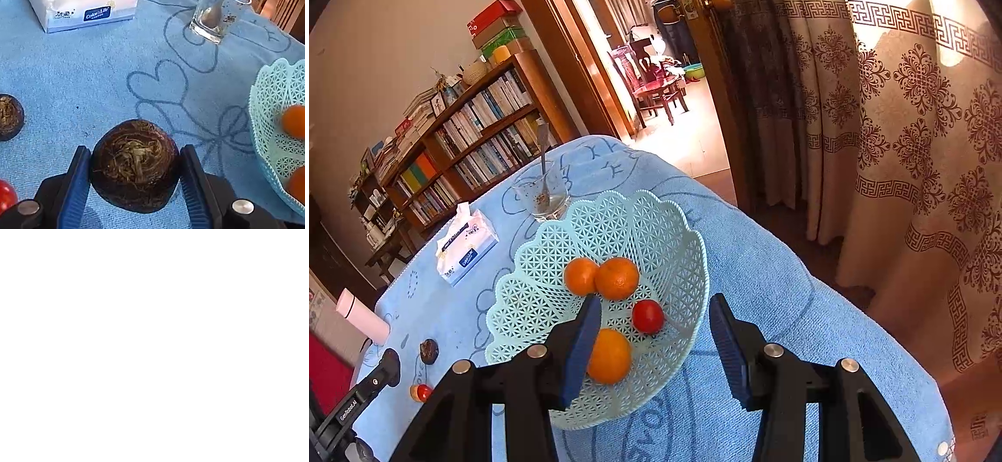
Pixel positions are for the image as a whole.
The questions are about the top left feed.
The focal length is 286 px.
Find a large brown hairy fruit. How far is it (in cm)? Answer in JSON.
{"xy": [134, 165], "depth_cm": 11.2}
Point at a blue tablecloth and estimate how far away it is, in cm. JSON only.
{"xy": [27, 71], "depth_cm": 27.2}
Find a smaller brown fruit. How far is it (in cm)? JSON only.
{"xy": [0, 117], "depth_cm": 20.8}
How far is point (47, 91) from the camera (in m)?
0.262
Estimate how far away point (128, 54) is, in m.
0.326
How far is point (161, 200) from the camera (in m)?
0.114
